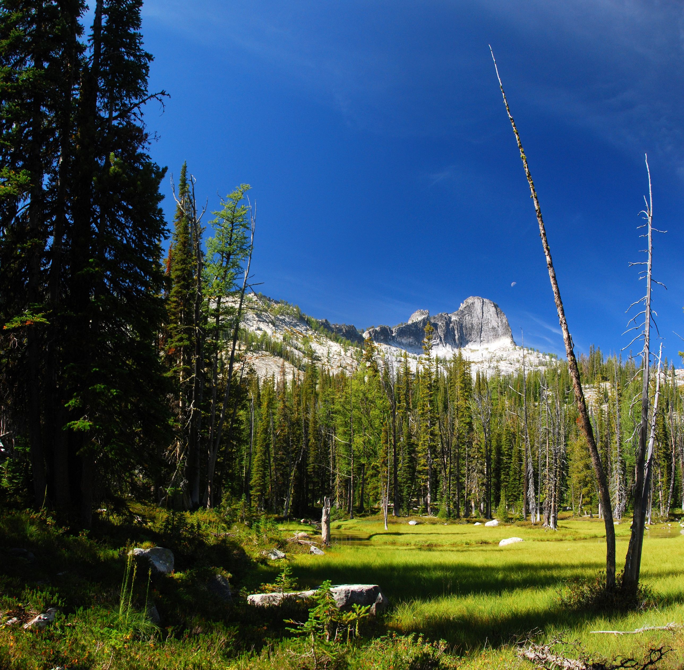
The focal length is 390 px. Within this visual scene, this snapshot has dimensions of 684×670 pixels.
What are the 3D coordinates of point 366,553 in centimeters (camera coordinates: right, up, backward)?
(114, -1007, -1812)

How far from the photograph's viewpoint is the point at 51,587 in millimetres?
6258

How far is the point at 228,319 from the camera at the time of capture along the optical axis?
75.6 ft

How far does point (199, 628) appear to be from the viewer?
6.37 meters

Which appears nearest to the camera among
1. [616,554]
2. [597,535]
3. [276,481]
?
[616,554]

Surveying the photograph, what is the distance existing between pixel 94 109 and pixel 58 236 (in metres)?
4.32

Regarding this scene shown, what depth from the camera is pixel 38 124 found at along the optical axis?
10.6 meters

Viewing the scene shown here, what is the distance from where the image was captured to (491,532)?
3123 cm

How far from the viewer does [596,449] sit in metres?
9.54

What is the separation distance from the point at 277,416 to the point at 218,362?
31.1 meters

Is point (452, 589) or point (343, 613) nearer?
point (343, 613)

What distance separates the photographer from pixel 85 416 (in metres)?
9.71

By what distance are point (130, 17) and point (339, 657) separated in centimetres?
1724

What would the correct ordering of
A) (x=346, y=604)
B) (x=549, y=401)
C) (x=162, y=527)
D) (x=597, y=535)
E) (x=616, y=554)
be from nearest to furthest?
(x=346, y=604), (x=162, y=527), (x=616, y=554), (x=597, y=535), (x=549, y=401)

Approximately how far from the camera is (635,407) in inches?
1857

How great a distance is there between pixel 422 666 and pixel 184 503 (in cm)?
1785

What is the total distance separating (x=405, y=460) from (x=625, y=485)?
2773cm

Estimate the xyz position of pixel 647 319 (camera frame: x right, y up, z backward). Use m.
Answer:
(7.99, 0.41, -10.27)

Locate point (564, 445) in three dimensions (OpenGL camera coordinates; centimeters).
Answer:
(3160, -1571, -5591)

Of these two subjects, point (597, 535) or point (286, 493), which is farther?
point (286, 493)

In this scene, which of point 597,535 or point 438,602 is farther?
point 597,535

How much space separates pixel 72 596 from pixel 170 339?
53.3ft

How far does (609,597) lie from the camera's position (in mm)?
8875
